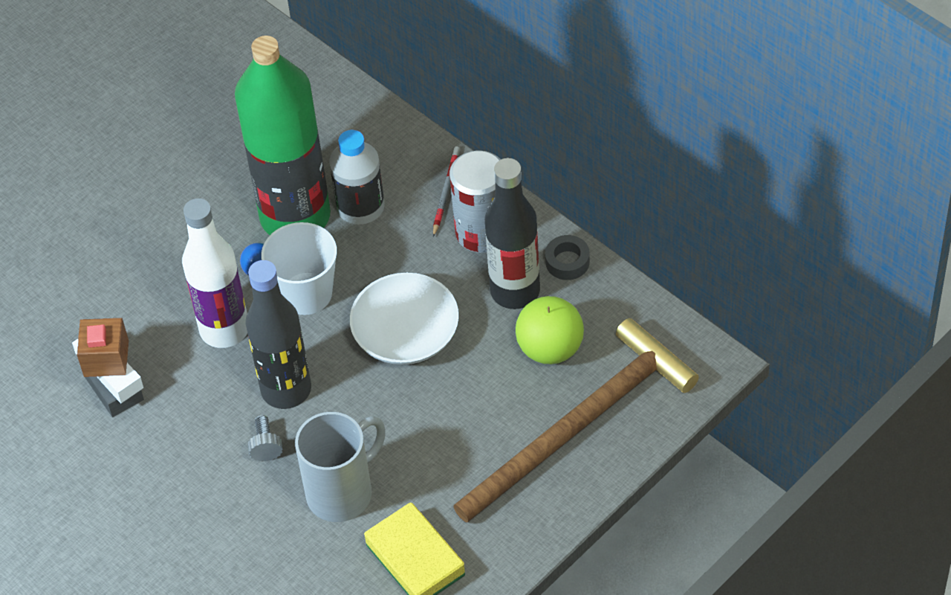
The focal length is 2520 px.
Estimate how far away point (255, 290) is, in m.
2.76
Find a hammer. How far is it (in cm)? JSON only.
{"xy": [582, 415], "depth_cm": 286.7}
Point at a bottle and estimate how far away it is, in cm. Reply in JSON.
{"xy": [281, 140], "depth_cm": 290.2}
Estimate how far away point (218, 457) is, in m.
2.89
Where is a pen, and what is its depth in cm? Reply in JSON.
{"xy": [444, 193], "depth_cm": 308.3}
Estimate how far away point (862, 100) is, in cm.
304.2
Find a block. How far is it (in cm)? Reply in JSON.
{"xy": [96, 335], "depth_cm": 285.5}
